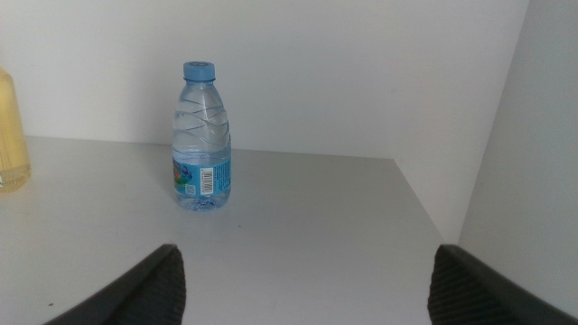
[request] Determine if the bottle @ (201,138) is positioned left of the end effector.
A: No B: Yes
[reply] B
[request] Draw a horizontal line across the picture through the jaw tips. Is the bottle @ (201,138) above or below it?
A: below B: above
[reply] B
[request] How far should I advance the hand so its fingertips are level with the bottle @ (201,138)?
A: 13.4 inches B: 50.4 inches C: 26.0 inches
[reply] A
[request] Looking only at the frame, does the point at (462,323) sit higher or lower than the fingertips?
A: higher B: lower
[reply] B
